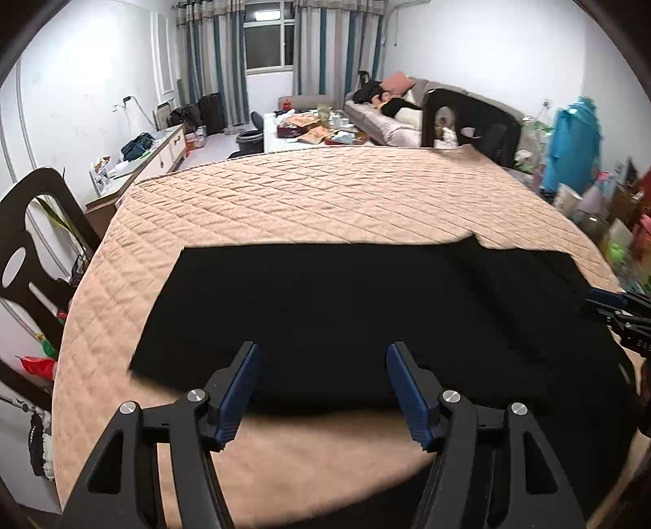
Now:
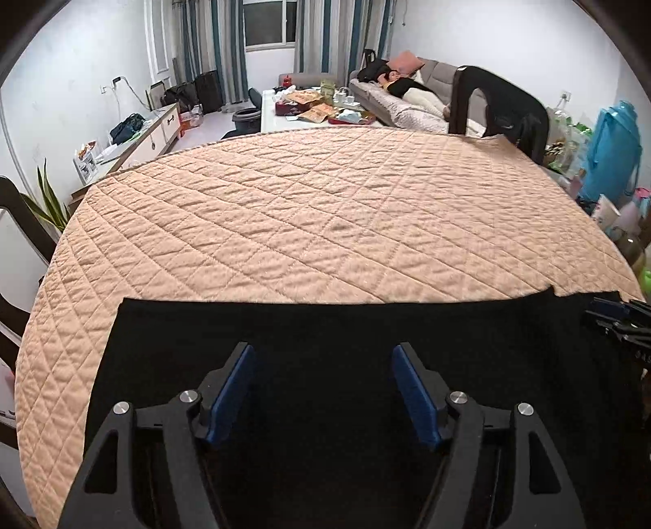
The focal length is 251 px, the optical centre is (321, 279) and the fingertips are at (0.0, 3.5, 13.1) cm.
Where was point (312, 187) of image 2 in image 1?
[309, 187]
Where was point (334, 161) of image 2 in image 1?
[325, 170]
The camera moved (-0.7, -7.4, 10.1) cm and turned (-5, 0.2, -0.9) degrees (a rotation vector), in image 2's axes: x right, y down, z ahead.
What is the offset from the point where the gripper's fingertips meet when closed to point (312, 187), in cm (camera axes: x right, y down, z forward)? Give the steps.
In image 1: (309, 187)
Lens distortion: too large to triangulate
Estimated depth ≈ 22.8 cm
Right of the camera ≈ -0.9 cm
Down from the camera ≈ -8.8 cm
From the fingertips = (right, down, depth) − fingertips = (-0.9, -8.8, 22.8) − (0.0, 3.5, 13.1) = (-0.9, -12.3, 9.7) cm
Would the fingertips close on that exact spot? no
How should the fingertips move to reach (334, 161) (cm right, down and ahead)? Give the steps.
In image 1: (325, 170)
Lens distortion: too large to triangulate
Estimated depth ≈ 26.2 cm
Right of the camera ≈ 1.5 cm
Down from the camera ≈ -13.4 cm
From the fingertips = (right, down, depth) − fingertips = (1.5, -13.4, 26.2) − (0.0, 3.5, 13.1) = (1.5, -16.9, 13.1) cm
Would the fingertips close on that exact spot? no
